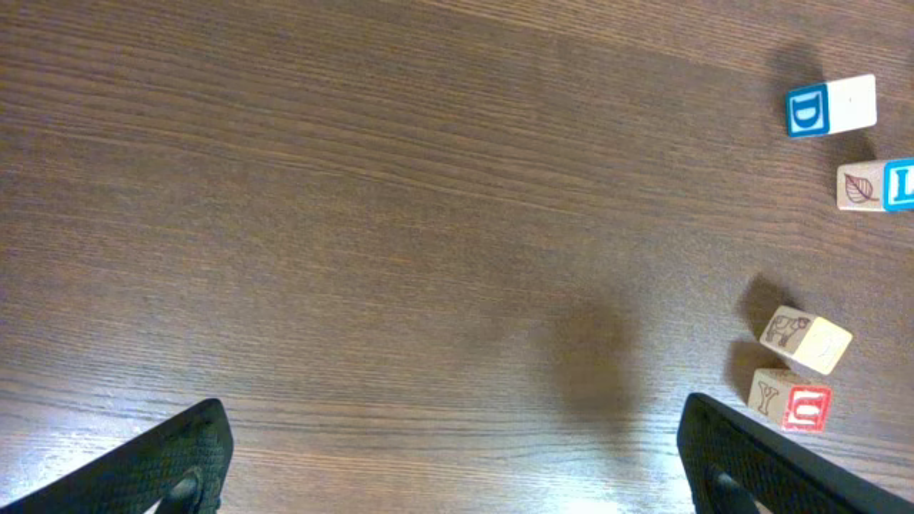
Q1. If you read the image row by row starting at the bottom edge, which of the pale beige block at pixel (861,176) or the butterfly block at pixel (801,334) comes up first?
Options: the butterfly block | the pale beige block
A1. the butterfly block

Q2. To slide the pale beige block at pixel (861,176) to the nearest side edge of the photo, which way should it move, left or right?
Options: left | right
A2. right

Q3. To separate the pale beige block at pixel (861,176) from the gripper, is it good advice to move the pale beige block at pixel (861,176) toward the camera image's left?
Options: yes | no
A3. no

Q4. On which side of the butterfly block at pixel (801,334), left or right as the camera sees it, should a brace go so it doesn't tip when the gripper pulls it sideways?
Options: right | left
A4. left

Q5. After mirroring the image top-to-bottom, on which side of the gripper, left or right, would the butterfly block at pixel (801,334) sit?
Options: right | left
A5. right

